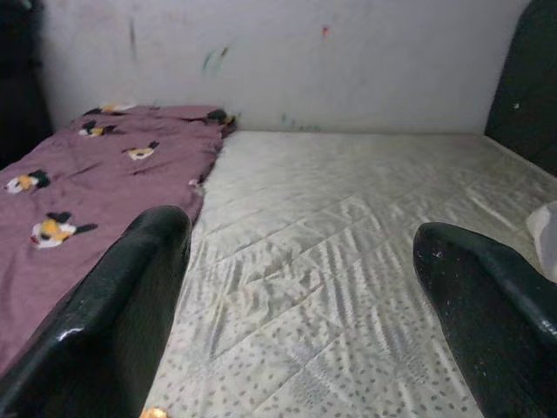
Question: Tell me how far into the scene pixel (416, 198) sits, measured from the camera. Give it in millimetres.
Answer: Roughly 951mm.

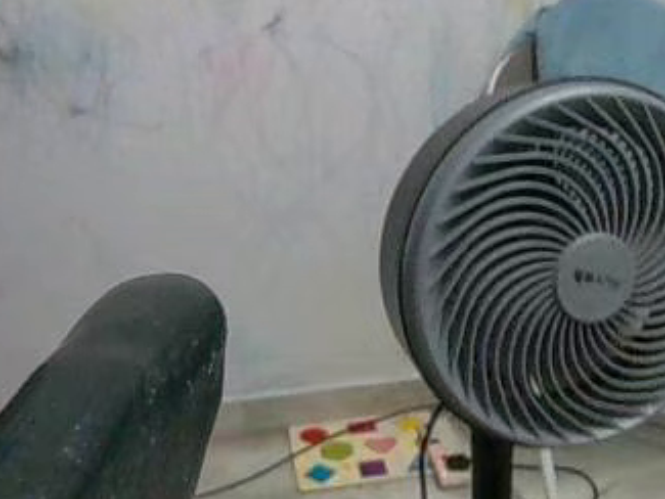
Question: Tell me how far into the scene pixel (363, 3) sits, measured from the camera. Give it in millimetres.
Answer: Roughly 1315mm.

